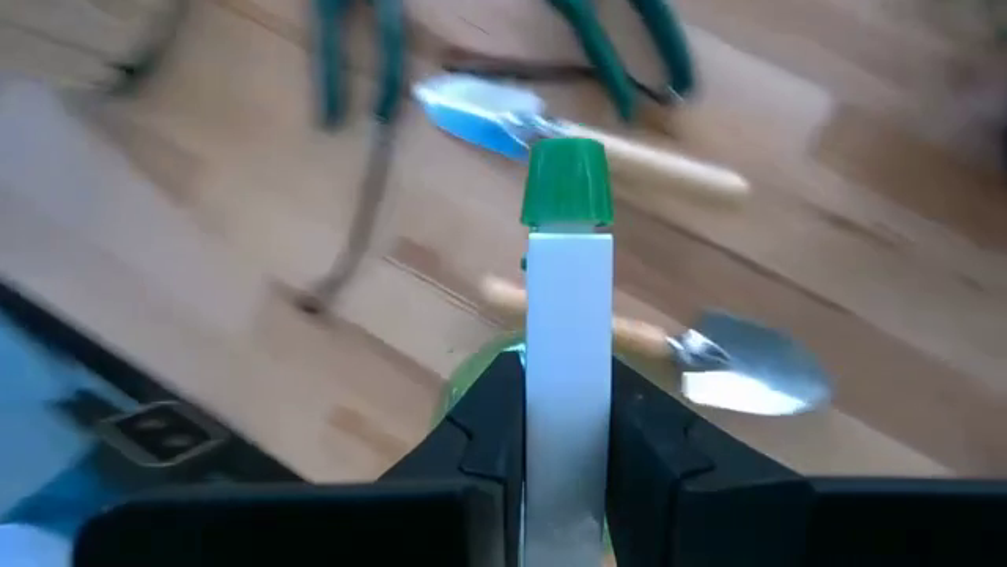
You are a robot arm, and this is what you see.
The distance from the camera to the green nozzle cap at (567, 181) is 8.9 cm.
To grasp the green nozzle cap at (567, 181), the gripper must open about 1.5 cm.
